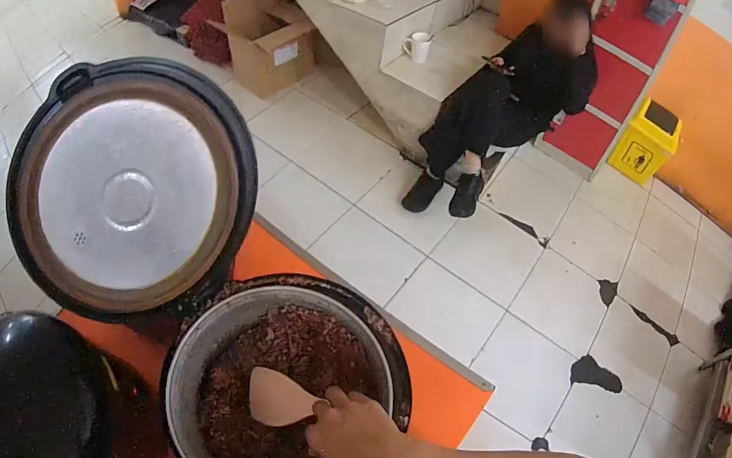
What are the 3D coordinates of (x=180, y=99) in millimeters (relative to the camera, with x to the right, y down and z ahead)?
(-181, -124, 358)

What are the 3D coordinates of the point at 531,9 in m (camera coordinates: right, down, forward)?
(0.648, -0.888, 1.398)

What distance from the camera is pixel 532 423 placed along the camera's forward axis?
1.307m

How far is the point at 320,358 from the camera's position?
46.2 centimetres

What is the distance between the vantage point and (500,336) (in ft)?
4.933

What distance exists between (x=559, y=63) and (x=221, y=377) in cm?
150.3

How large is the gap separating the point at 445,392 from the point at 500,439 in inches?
37.70

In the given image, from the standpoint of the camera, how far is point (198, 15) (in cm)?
210.1

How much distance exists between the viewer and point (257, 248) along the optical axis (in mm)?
721

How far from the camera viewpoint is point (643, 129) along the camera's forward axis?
5.546 feet

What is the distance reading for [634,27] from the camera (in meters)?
1.244

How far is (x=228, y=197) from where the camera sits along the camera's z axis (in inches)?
16.55

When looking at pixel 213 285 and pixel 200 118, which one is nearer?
pixel 200 118

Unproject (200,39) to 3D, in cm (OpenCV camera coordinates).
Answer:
(-100.5, -111.6, 214.4)

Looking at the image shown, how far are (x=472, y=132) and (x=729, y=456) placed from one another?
174.0cm

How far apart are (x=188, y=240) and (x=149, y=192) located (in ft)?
0.222

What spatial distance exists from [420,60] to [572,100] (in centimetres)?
66.8

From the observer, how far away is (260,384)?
1.522 feet

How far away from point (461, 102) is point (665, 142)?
46.47 inches
